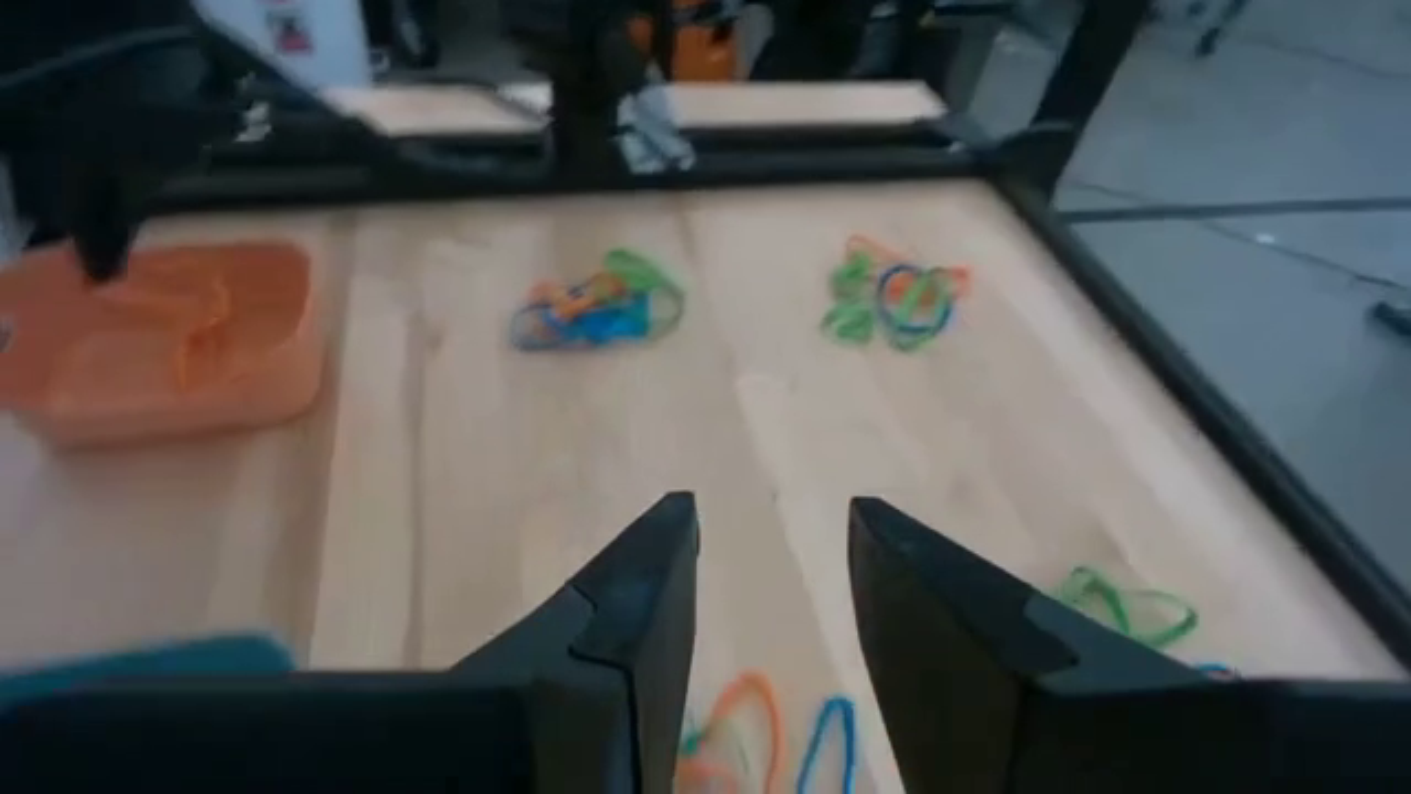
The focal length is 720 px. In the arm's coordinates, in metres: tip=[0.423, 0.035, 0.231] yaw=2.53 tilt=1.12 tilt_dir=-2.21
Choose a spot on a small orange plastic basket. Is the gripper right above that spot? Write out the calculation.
Small orange plastic basket: at (173, 351)
Going straight down, the gripper lands: below the image
Offset right in the image: about -0.314 m
Offset up in the image: about 0.244 m
Image right, in the arm's axes = (cos(yaw), sin(yaw)) = (cos(2.53), sin(2.53)) = (-0.819, 0.574)
Image up, in the arm's axes = (-sin(yaw), cos(yaw)) = (-0.574, -0.819)
Move = offset right * image right + offset up * image up = -0.314 * (-0.819, 0.574) + 0.244 * (-0.574, -0.819) = (0.117, -0.380) m
New position = tip + move = (0.423, 0.035) + (0.117, -0.380) = (0.540, -0.345) m
Length of the move = sqrt(0.117^2 + (-0.380)^2) = 0.398 m
Lined up (within 0.02 m)? 0.398 >= 0.02, so no
